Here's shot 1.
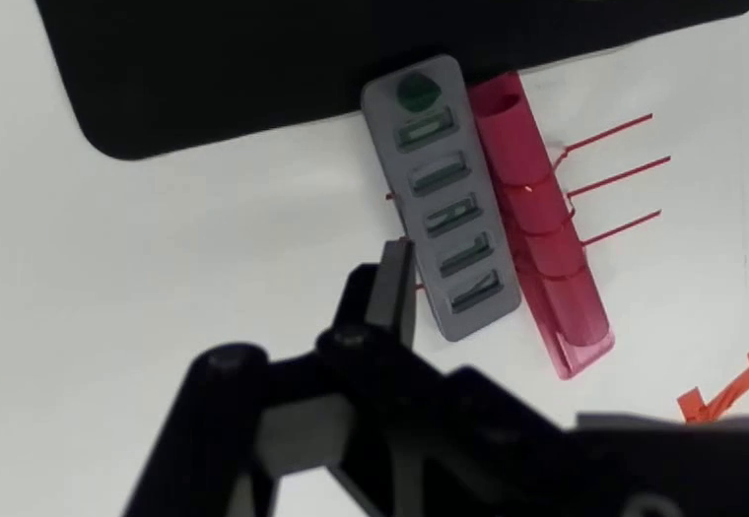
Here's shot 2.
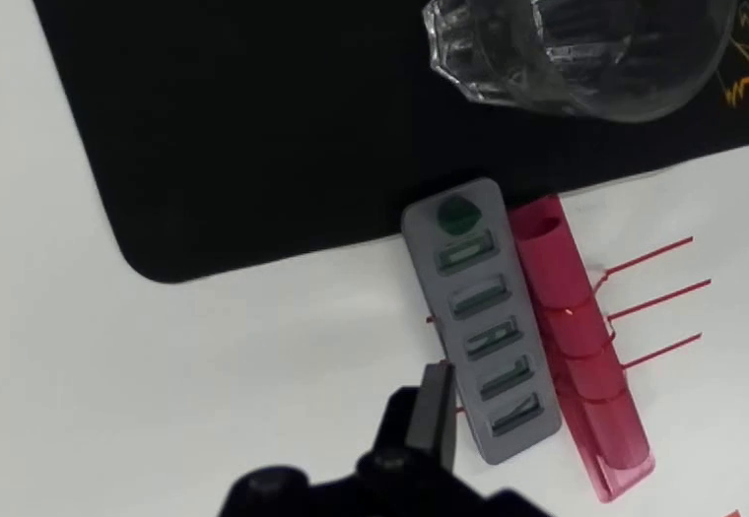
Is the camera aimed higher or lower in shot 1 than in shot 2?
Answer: lower
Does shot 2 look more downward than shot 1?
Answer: no
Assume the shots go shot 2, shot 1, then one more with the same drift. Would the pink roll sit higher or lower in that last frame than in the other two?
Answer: higher
